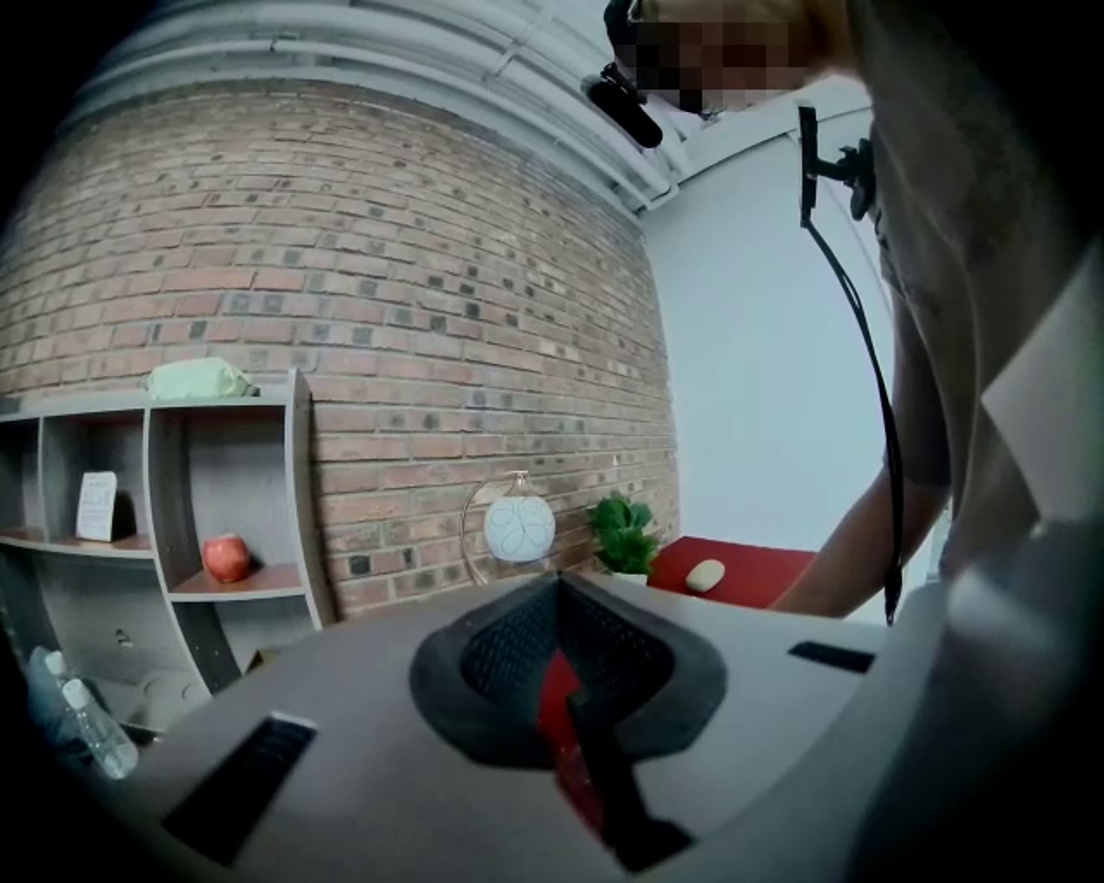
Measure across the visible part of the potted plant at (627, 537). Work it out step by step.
Real size ≈ 19.4 cm
Edge pixels: (591, 526), (655, 547)
Size in pixels = √((655 − 591)² + (547 − 526)²) = 67 px
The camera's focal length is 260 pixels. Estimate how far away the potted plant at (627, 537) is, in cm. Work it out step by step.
Distance = focal length × real size ÷ size in pixels = 260 × 19.4 ÷ 67 = 75.3 cm
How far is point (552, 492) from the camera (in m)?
0.746
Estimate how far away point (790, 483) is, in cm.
85.4
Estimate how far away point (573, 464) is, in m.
0.805
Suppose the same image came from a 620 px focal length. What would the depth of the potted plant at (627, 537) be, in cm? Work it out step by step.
Distance = focal length × real size ÷ size in pixels = 620 × 19.4 ÷ 67 = 179.5 cm
